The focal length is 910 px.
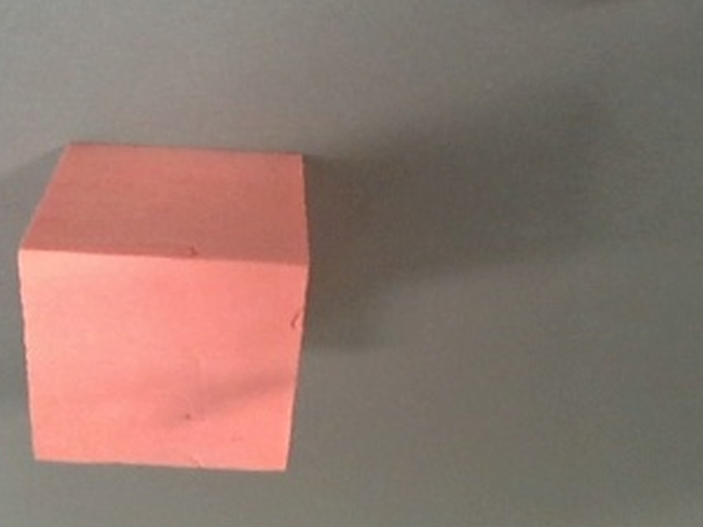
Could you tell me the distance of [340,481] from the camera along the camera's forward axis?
30.5 cm

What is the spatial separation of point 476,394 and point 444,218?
0.213 feet

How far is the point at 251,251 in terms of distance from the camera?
0.647ft

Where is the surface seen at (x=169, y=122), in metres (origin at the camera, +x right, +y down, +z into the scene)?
(-0.048, -0.037, 0.236)

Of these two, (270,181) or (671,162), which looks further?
(671,162)

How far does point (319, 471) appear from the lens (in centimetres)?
30.2

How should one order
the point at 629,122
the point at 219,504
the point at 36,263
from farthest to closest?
the point at 219,504
the point at 629,122
the point at 36,263

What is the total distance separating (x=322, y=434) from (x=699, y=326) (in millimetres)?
122

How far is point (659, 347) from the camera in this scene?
28.7cm

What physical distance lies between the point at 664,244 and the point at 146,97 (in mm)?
152

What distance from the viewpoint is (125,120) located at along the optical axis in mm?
235

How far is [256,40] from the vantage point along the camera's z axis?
0.227 meters

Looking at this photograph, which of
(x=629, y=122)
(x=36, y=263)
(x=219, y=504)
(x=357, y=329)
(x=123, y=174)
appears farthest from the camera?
(x=219, y=504)

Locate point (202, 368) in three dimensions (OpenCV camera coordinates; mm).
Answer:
(-34, 24, 205)

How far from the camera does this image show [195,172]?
0.229 metres

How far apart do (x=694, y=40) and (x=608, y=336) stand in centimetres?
9.2

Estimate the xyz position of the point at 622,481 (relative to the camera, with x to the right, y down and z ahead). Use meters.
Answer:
(0.092, 0.075, 0.315)

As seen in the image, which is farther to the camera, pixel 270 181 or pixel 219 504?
pixel 219 504

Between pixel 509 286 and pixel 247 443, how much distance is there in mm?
97

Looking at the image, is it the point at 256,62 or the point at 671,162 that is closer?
the point at 256,62

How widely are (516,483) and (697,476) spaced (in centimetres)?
6.3

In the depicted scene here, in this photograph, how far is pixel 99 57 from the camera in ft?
0.740

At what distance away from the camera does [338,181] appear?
0.249 metres
